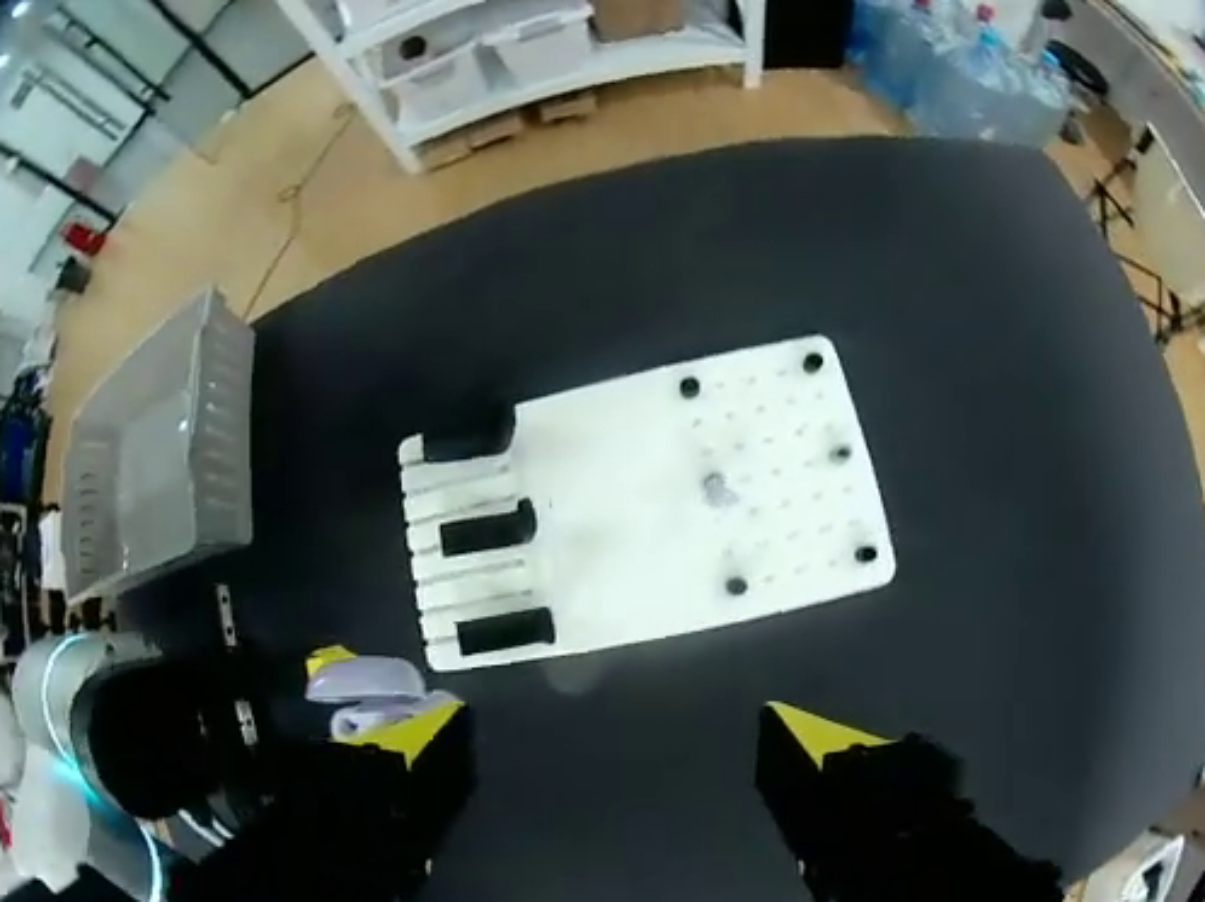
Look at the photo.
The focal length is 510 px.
Tell me which of the small earbud and the case sits nearer to the lens.
Answer: the case
width check, the board vs 10 inches: is it wider
Answer: no
What's the camera depth reading for the board?
Answer: 11.3 inches
Checking: how far is the small earbud at [715, 480] from the board at [787, 550]?
Answer: 2.5 inches
